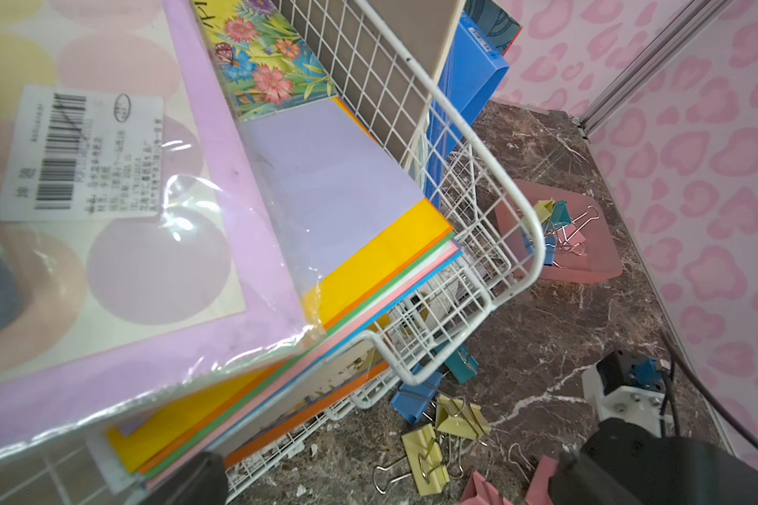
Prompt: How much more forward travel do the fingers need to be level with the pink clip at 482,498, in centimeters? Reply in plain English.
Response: Measured along the approach axis, the fingertips are short of the pink clip at 482,498 by 13.6 cm.

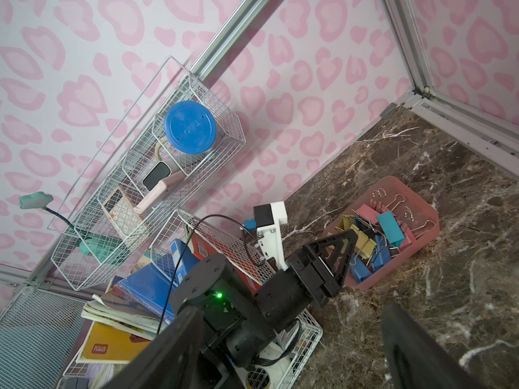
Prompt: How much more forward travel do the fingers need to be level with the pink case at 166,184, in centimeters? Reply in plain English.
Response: Measured along the approach axis, the fingertips are short of the pink case at 166,184 by 27.0 cm.

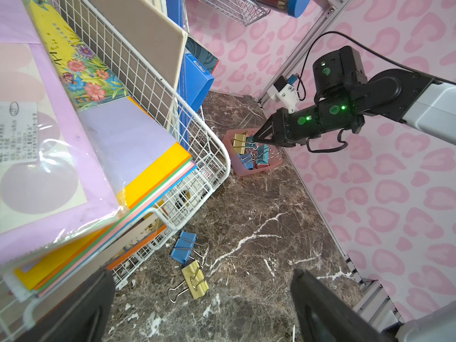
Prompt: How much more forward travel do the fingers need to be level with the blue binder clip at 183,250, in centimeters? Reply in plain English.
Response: Measured along the approach axis, the fingertips are short of the blue binder clip at 183,250 by 18.8 cm.

